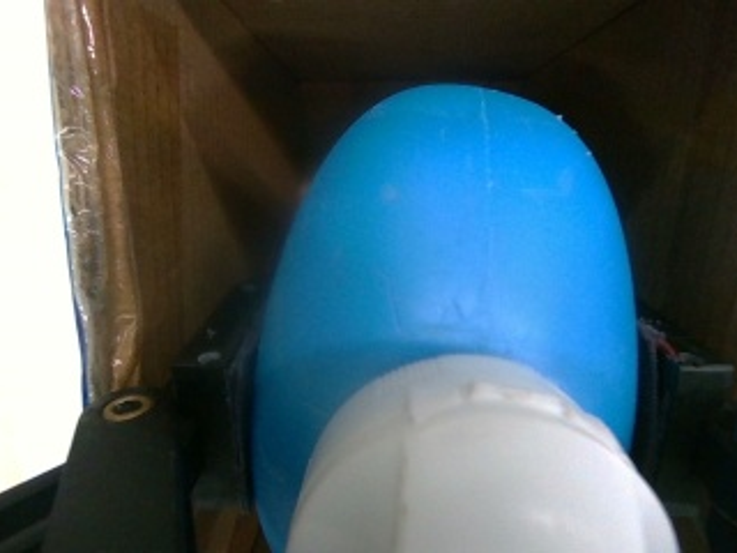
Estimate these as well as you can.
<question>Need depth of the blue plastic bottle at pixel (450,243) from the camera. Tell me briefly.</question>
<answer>Looks like 71 mm.</answer>
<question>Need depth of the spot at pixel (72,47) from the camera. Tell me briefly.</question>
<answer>Looks like 61 mm.</answer>
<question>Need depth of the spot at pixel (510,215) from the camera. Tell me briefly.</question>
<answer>Looks like 73 mm.</answer>
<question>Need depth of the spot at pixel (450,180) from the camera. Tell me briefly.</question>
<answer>Looks like 73 mm.</answer>
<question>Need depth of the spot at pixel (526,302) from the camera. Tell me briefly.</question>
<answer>Looks like 71 mm.</answer>
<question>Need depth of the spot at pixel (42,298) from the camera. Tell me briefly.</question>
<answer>Looks like 252 mm.</answer>
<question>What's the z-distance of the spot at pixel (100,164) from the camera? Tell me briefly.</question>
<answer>67 mm from the camera.</answer>
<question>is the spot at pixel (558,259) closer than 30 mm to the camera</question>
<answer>no</answer>
